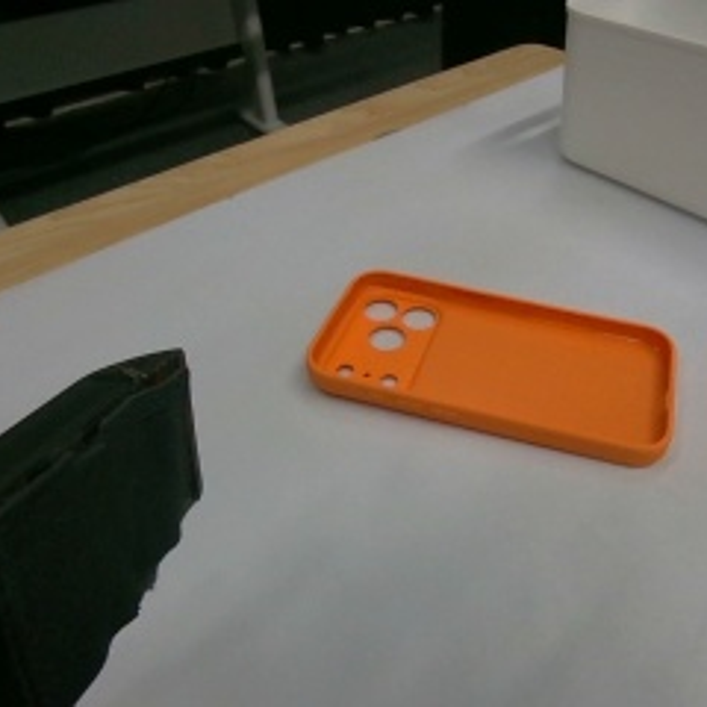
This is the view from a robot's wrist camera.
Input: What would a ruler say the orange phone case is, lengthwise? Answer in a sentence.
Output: End to end, the orange phone case spans about 0.156 m.
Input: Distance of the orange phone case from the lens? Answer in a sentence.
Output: The distance from the camera to the orange phone case is 0.282 m.
